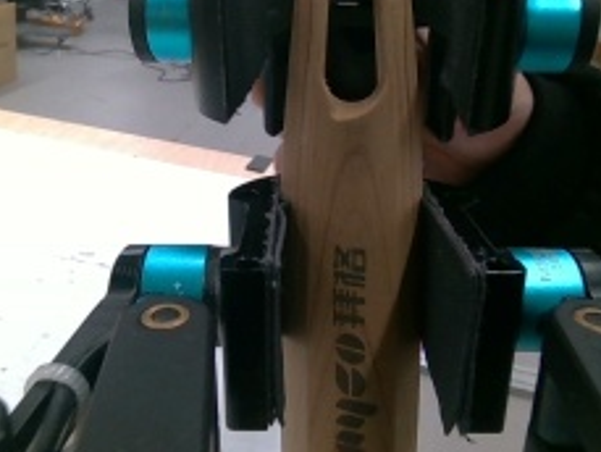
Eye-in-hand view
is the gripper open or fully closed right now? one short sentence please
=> it's partly open, with a wooden piece between its jaws.
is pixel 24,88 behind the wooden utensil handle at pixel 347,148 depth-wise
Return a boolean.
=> true
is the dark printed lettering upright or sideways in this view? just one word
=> sideways
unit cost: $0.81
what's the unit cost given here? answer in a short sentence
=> the unit cost is $0.81.
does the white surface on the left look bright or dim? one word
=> bright
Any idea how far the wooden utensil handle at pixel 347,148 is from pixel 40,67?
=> The distance is about 334 centimeters.
